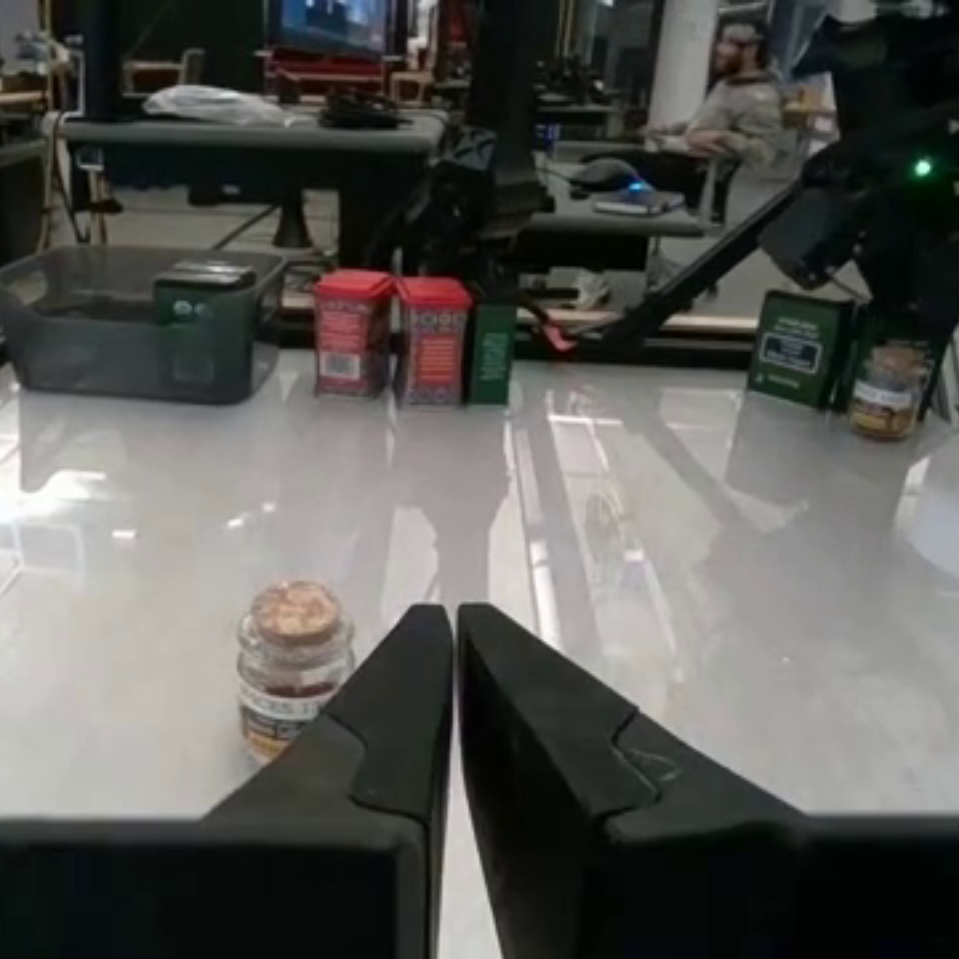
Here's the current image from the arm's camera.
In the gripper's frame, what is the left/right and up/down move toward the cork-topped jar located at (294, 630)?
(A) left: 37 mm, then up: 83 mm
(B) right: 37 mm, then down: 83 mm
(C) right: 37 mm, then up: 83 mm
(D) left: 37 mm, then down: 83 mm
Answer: D
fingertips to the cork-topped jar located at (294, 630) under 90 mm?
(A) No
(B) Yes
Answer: A
